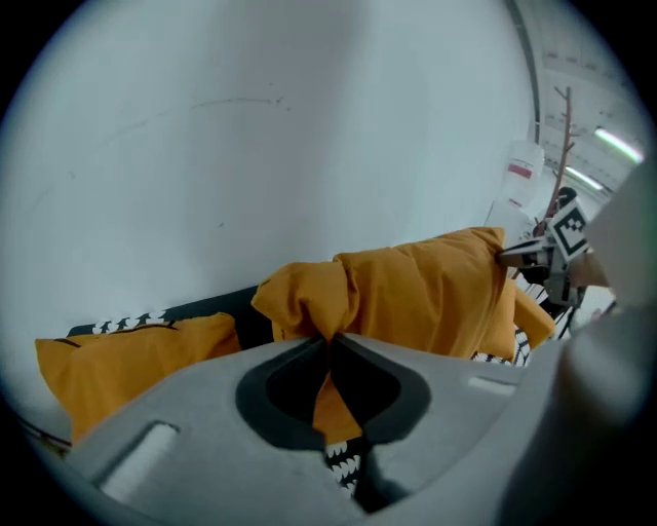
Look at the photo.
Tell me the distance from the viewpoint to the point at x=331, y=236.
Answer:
Depth: 29.8 cm.
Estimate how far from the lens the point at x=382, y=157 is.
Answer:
Close to 25.0 cm.
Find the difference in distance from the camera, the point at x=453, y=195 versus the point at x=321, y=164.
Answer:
by 21.6 cm
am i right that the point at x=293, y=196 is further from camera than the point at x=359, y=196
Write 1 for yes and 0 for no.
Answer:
0
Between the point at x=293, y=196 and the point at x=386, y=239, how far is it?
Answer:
Close to 26.1 cm.
